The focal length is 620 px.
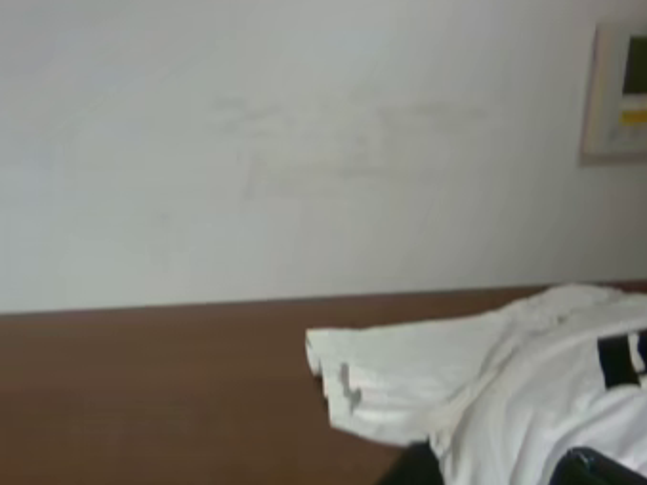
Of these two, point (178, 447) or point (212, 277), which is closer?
point (178, 447)

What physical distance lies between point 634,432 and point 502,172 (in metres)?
0.304

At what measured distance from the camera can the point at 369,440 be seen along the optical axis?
43.5 centimetres

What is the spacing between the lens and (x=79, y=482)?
15.36 inches

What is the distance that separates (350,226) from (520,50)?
228 mm

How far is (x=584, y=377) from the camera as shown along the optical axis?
46.5cm

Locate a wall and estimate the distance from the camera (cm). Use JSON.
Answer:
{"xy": [134, 119], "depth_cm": 57.2}

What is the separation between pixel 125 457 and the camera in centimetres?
41.3

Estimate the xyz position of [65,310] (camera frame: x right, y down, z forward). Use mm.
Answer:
(-271, 71, 626)

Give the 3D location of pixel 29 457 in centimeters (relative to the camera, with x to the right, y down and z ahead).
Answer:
(-20.6, 15.0, 41.2)

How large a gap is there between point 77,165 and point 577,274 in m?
0.529

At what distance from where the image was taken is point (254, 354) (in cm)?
54.6

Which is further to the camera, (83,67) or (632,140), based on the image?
(632,140)

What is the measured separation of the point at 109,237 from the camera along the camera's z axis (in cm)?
60.9

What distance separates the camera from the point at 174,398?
1.577 ft

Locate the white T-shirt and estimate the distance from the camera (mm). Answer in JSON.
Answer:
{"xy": [611, 407], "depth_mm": 424}

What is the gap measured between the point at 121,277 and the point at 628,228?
53.1 cm

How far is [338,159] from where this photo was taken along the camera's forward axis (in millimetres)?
612

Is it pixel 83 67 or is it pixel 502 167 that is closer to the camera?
pixel 83 67
